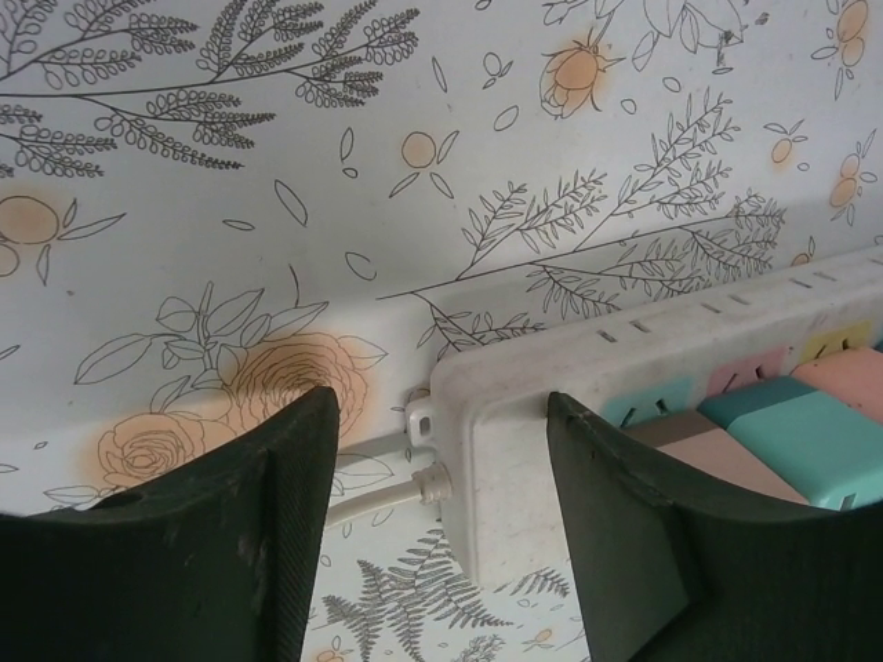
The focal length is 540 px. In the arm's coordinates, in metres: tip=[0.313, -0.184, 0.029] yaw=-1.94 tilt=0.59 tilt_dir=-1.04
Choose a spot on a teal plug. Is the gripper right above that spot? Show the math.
Teal plug: pixel (817, 442)
Spot straight below the gripper: (414, 367)
Offset right in the picture ≈ 0.098 m
Offset up in the picture ≈ -0.013 m
Picture right, in the arm's axes = (cos(yaw), sin(yaw)) = (cos(-1.94), sin(-1.94)) = (-0.361, -0.933)
Picture up, in the arm's axes = (-sin(yaw), cos(yaw)) = (0.933, -0.361)
Move = offset right * picture right + offset up * picture up = 0.098 * (-0.361, -0.933) + (-0.013) * (0.933, -0.361) = (-0.048, -0.087) m
New position = tip + move = (0.313, -0.184) + (-0.048, -0.087) = (0.265, -0.271) m
Distance to move = sqrt((-0.048)^2 + (-0.087)^2) = 0.099 m
Lined up (within 0.02 m)? 0.099 >= 0.02, so no
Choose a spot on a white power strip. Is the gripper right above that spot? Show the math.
White power strip: pixel (645, 362)
Spot straight below the gripper: (414, 367)
Offset right in the picture ≈ 0.062 m
Offset up in the picture ≈ 0.004 m
Picture right, in the arm's axes = (cos(yaw), sin(yaw)) = (cos(-1.94), sin(-1.94)) = (-0.361, -0.933)
Picture up, in the arm's axes = (-sin(yaw), cos(yaw)) = (0.933, -0.361)
Move = offset right * picture right + offset up * picture up = 0.062 * (-0.361, -0.933) + 0.004 * (0.933, -0.361) = (-0.019, -0.059) m
New position = tip + move = (0.313, -0.184) + (-0.019, -0.059) = (0.294, -0.243) m
Distance to move = sqrt((-0.019)^2 + (-0.059)^2) = 0.062 m
Lined up (within 0.02 m)? 0.062 >= 0.02, so no
